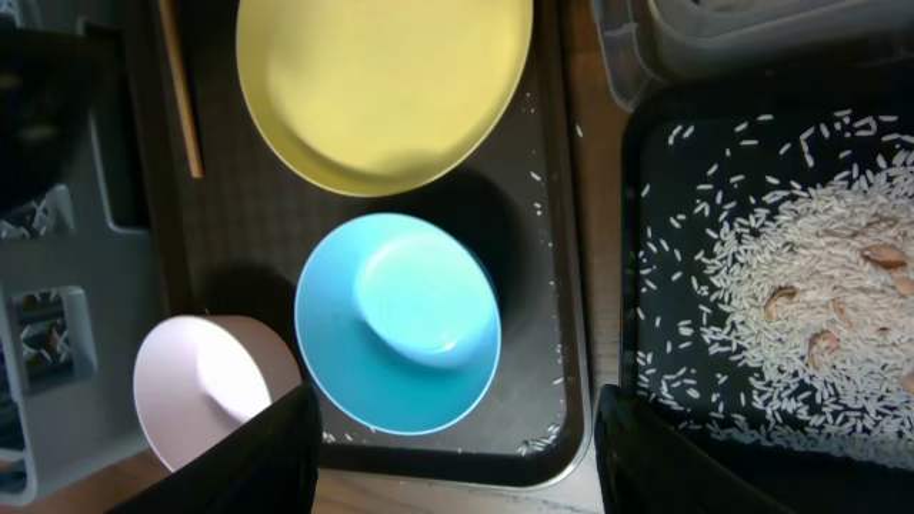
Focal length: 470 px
* **the light blue bowl located at [400, 321] width, estimated:** 0.121 meters.
* **depth reading for the black tray located at [671, 200]:** 0.237 meters.
* **the light blue bowl located at [400, 321] observed depth:** 0.292 meters.
* **estimated 3D distance, the light blue bowl located at [400, 321] to the yellow plate located at [380, 79]:** 0.148 meters.
